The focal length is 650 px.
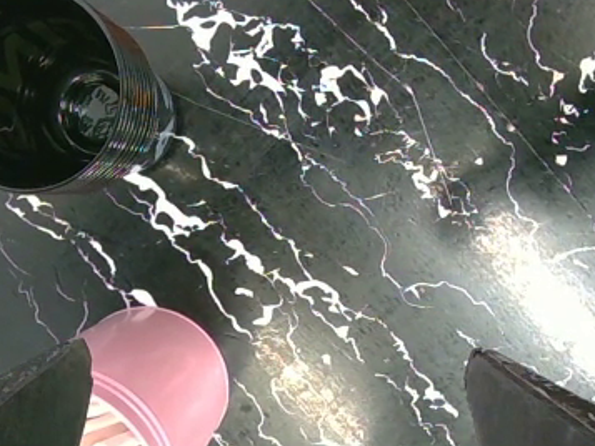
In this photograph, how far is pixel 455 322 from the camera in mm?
408

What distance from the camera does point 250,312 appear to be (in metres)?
0.417

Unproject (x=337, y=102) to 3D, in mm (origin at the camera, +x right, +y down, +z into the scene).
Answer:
(24, -73, 406)

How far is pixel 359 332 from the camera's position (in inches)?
16.24

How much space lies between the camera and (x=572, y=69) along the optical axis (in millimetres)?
395

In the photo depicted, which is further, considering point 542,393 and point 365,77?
point 365,77

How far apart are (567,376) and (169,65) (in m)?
0.318

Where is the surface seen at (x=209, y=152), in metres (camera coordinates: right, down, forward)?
(-0.056, -0.044, 0.413)

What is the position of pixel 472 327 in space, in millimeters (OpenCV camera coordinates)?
(110, 66, 407)

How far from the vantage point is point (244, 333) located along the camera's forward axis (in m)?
0.418

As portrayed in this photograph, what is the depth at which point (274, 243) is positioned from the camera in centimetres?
41.3

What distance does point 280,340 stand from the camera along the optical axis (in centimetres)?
41.6

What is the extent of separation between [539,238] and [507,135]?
6.6cm

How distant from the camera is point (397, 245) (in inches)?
16.06

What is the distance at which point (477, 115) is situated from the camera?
15.75 inches

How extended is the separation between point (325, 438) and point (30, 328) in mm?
210

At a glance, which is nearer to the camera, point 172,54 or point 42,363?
point 42,363

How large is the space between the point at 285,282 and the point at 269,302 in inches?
0.67

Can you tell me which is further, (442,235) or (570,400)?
(442,235)

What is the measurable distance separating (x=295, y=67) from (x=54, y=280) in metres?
0.208

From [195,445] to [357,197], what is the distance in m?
0.177
